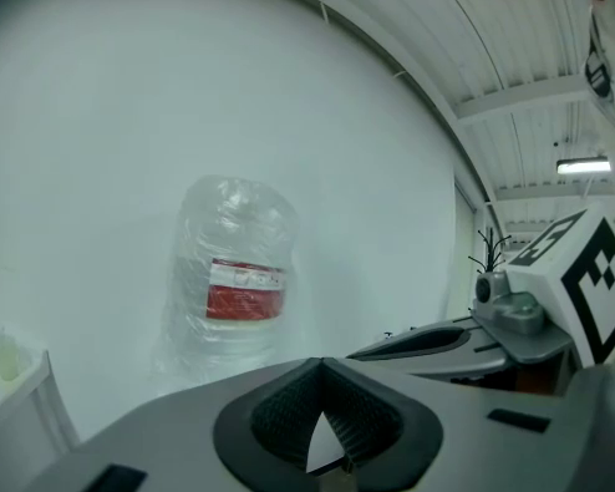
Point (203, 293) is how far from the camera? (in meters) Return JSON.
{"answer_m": 0.285}
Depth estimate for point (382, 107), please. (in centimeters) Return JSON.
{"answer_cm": 103.3}
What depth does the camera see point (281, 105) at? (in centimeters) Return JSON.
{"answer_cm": 66.7}
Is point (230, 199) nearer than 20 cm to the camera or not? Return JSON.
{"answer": false}
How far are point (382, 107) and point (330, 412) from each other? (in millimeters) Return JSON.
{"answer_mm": 1447}
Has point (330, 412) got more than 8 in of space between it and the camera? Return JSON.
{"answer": false}
